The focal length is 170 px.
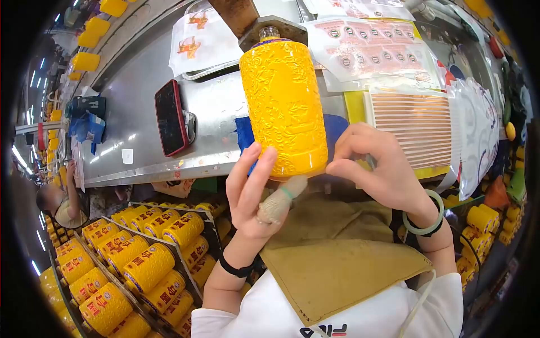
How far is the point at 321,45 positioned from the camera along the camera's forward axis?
247 millimetres

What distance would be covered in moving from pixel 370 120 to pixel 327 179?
124 mm

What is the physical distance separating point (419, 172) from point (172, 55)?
0.60m

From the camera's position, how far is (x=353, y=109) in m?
0.27

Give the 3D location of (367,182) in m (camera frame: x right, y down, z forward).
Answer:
(0.100, 0.020, 0.168)

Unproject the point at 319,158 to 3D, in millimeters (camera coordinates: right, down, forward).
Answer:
(49, -6, 189)

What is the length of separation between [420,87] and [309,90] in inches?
10.37

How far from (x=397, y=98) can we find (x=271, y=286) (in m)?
0.36

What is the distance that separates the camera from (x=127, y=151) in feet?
1.25

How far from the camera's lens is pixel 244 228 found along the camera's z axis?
18.6 centimetres

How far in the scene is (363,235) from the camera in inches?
12.76

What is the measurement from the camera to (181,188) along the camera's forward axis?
645 millimetres

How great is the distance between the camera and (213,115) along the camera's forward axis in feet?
1.05

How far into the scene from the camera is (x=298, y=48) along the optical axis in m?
0.15

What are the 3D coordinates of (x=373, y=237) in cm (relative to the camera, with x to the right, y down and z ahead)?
(22.3, 16.9, 32.1)

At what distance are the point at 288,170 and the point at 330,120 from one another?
0.12m

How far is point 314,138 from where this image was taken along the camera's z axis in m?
0.18
